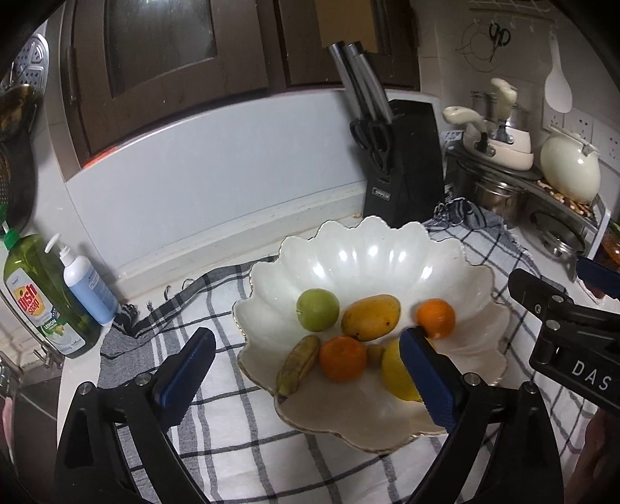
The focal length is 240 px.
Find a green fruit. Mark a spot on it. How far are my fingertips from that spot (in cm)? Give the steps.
Where the fingertips would meet: at (306, 325), depth ≈ 13.1 cm
Green fruit: at (317, 309), depth ≈ 24.5 cm
Forward = object depth - fingertip depth = 24.5 - 13.1 = 11.4 cm
Right of the fingertips ≈ 1.1 cm
Down from the fingertips ≈ 1.3 cm
Distance = √(forward² + right² + down²) = √(11.4² + 1.1² + 1.3²) = 11.5 cm
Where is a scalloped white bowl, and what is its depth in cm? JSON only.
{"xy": [367, 256], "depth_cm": 32.2}
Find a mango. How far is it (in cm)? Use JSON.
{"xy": [370, 317], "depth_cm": 23.4}
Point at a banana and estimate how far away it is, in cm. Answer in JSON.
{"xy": [298, 363], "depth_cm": 18.7}
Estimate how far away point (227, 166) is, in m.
0.338
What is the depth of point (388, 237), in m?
0.317
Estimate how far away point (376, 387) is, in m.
0.201
